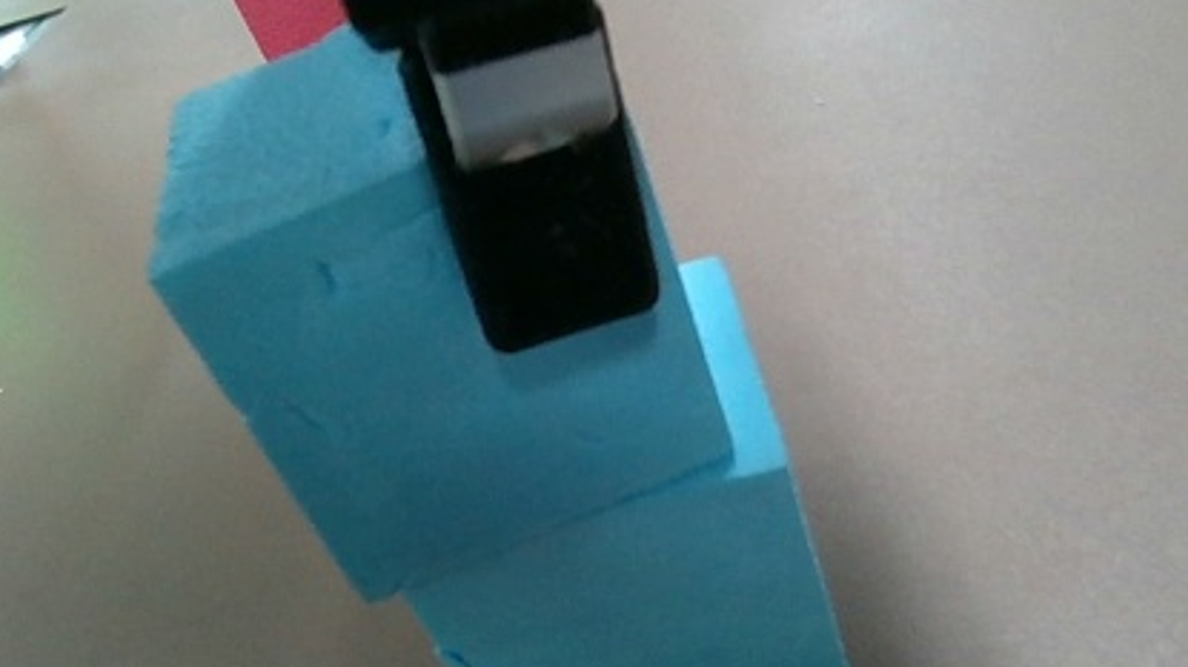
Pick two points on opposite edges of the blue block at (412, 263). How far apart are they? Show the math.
Real span ≈ 7.7 cm
Opposite edges: (321, 46), (527, 537)
Span in the image = √((527 − 321)² + (537 − 46)²) = 532 px
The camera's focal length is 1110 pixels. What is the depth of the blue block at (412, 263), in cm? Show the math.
Distance = focal length × real span / span in the image = 1110 × 7.7 / 532 = 16.1 cm
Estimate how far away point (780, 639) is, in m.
0.187
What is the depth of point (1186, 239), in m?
0.261
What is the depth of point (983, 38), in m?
0.357
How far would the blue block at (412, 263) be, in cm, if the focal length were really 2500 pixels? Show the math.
Distance = focal length × real span / span in the image = 2500 × 7.7 / 532 = 36.2 cm
